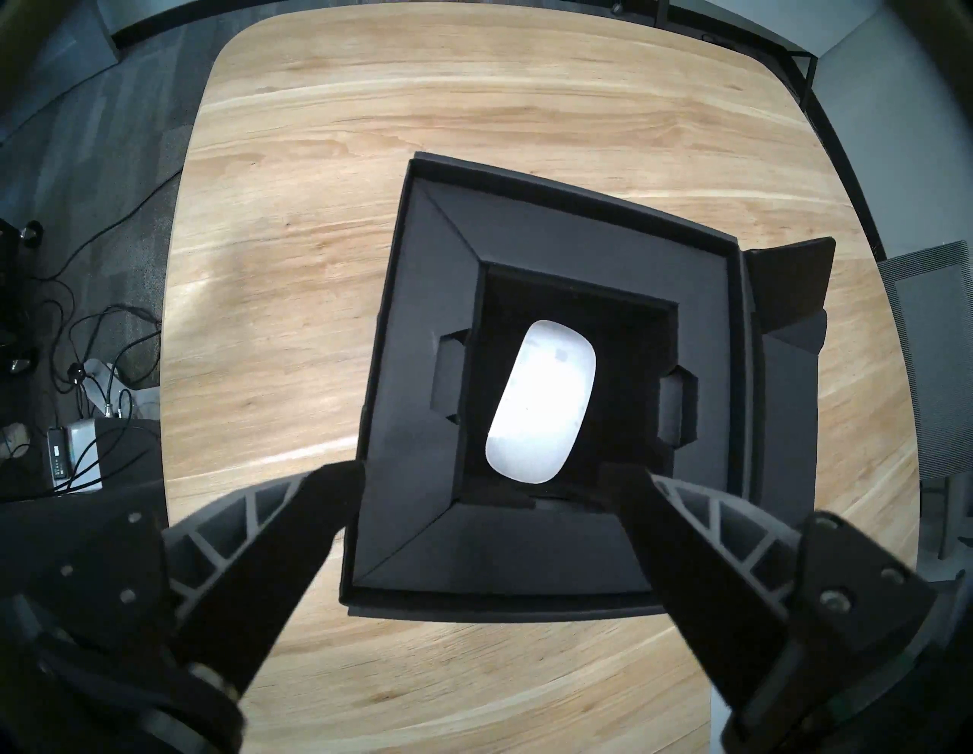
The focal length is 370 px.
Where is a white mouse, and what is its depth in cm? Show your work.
Location: (541, 400)
Endpoints: (504, 389), (583, 419)
Apparent size = sqrt((583 - 504)**2 + (419 - 389)**2) = 85 px
Real size ~ 5.7 cm
Distance from the camera = focal length * real size / apparent size = 370 * 5.7 / 85 = 24.8 cm
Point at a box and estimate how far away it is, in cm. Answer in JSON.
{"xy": [420, 252], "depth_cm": 18.5}
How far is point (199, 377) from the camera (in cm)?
28.2
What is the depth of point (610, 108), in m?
0.412
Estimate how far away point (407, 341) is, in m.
0.177
